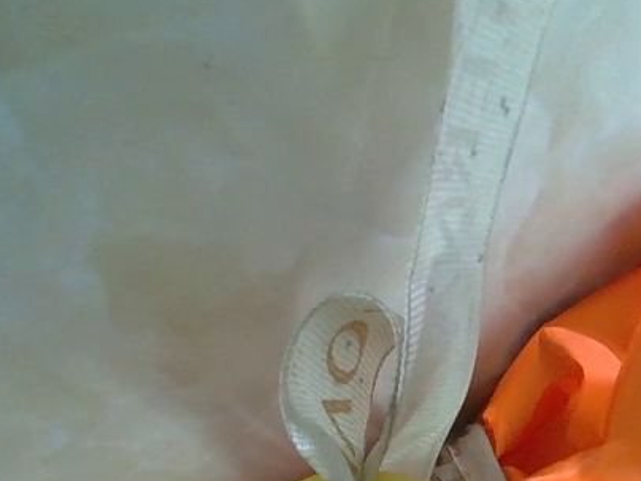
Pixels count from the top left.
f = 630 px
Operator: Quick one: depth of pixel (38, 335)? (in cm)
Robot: Around 8.5cm.
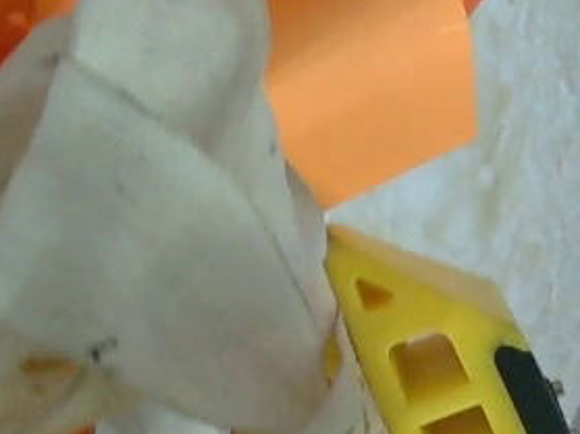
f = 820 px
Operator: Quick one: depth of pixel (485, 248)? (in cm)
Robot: Around 42.0cm.
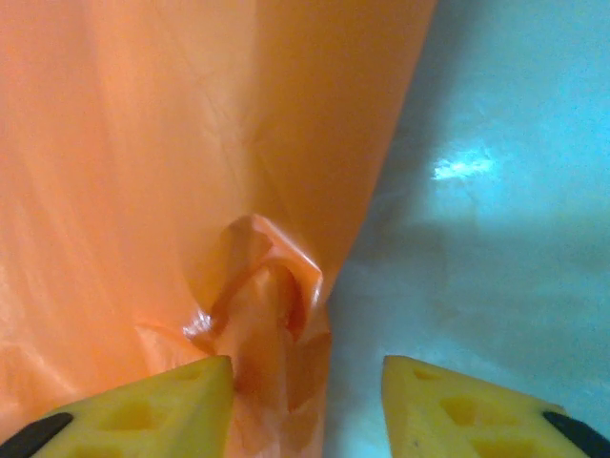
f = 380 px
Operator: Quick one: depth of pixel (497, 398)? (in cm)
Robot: Around 6.9cm.
